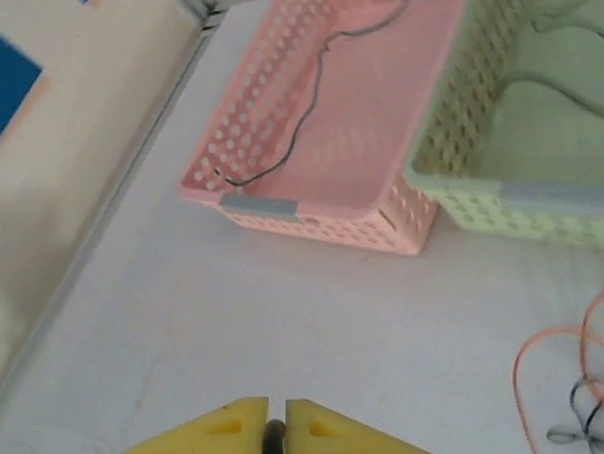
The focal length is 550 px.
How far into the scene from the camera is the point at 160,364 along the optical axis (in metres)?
0.494

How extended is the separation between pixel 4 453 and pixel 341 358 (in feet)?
1.324

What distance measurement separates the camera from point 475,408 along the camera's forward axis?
1.093 ft

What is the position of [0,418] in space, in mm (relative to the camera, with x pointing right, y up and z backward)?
(-337, -214, -589)

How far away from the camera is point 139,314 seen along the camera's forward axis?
544mm

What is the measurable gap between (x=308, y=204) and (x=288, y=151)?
171 mm

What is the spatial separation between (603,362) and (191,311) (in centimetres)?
33.5

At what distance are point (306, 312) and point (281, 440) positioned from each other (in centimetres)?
36.1

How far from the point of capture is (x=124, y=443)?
0.471 m

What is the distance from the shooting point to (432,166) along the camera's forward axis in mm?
361

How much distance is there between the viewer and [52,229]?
27.96 inches

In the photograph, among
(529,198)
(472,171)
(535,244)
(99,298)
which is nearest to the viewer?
(529,198)

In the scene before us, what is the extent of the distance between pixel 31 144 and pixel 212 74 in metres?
0.246

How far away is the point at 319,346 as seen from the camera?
1.357 ft

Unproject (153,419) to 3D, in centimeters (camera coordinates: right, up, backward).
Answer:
(-12.9, -16.7, -46.6)

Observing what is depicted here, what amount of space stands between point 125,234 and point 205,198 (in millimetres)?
228

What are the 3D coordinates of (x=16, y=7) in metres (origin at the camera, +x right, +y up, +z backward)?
(-0.346, 0.266, -0.642)

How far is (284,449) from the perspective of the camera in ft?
0.240

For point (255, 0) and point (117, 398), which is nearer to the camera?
point (117, 398)

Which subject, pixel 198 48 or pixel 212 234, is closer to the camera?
pixel 212 234

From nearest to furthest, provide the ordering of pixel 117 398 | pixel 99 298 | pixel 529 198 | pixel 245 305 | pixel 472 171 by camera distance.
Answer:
pixel 529 198
pixel 472 171
pixel 245 305
pixel 117 398
pixel 99 298

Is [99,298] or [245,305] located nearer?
[245,305]

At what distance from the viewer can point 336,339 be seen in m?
0.409
